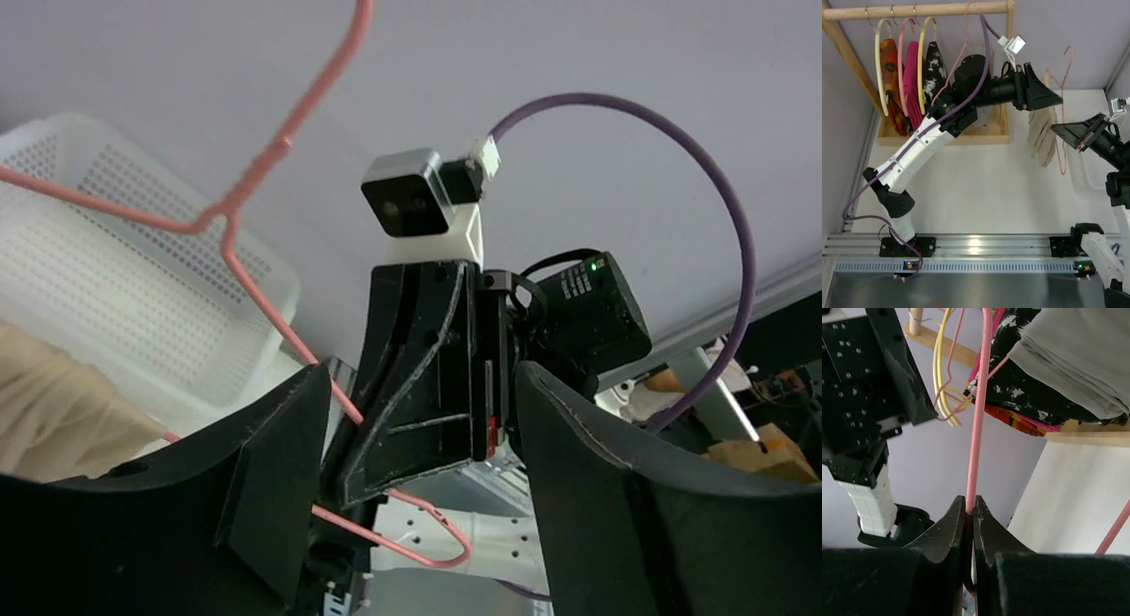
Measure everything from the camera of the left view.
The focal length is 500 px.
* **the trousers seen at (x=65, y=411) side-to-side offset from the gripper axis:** 16.6 cm left
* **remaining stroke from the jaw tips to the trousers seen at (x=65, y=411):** 3.0 cm
